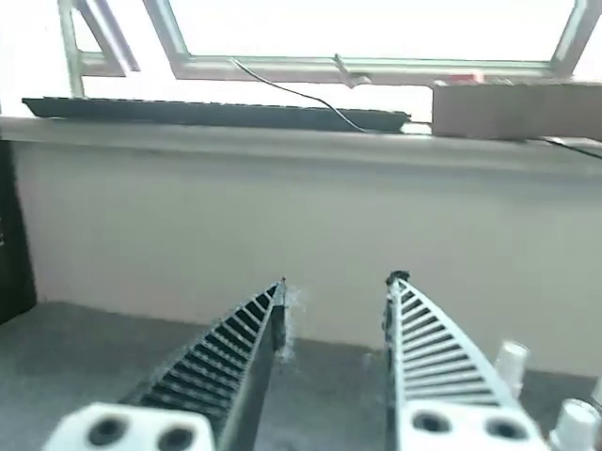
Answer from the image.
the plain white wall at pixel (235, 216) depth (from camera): 528 mm
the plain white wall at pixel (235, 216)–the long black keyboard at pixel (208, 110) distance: 131 mm
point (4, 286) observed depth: 563 mm
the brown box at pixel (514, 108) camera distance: 413 mm
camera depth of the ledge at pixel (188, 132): 487 mm
